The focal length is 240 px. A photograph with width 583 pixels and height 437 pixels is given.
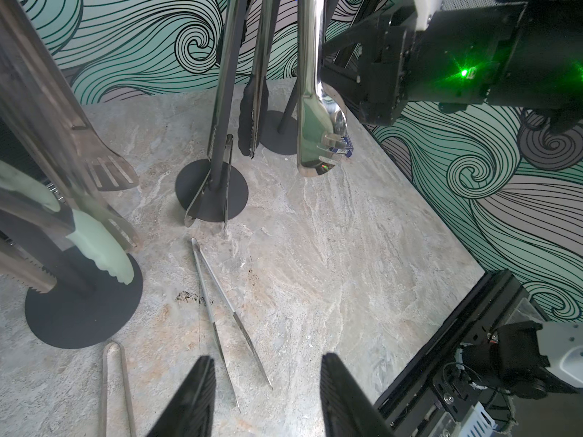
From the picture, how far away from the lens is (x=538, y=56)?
169 mm

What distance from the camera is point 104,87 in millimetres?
476

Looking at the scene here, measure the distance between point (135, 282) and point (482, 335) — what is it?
2.231 feet

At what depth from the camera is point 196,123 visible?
0.542 meters

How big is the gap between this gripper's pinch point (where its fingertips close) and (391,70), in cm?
21.0

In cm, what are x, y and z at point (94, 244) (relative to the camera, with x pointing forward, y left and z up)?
(14.5, 12.7, -1.6)

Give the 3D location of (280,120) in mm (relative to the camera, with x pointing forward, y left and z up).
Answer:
(652, 34, 242)

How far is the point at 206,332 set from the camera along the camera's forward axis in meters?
0.358

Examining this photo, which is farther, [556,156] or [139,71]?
[556,156]

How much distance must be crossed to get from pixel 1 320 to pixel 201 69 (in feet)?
1.881

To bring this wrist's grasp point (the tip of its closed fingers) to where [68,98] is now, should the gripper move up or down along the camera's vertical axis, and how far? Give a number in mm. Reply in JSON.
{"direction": "up", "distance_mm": 122}

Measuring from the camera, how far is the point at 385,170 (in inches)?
27.93

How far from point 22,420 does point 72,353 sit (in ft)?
0.235

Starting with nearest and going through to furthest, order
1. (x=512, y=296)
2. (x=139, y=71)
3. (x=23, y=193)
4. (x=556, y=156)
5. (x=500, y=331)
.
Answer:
(x=23, y=193) → (x=500, y=331) → (x=139, y=71) → (x=556, y=156) → (x=512, y=296)

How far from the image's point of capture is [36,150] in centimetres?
11.8

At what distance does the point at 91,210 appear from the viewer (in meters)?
0.155

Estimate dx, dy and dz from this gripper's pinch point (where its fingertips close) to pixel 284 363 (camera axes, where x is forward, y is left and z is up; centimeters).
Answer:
(28.7, 0.3, -16.2)

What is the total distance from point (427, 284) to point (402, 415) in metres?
0.253

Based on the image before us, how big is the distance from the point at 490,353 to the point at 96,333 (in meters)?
0.616

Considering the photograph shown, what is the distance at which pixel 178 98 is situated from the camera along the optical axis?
1.832 feet

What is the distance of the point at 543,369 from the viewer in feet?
1.208

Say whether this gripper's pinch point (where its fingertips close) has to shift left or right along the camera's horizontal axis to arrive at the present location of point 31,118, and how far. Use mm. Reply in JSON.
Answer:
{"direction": "left", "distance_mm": 119}

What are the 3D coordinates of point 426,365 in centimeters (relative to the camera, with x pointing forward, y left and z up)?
(47.3, -24.5, -25.4)

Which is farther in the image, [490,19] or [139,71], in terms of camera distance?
[139,71]

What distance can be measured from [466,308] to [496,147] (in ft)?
1.174

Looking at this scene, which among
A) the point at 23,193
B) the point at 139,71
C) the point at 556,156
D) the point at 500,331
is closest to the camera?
the point at 23,193

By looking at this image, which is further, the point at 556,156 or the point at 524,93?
the point at 556,156
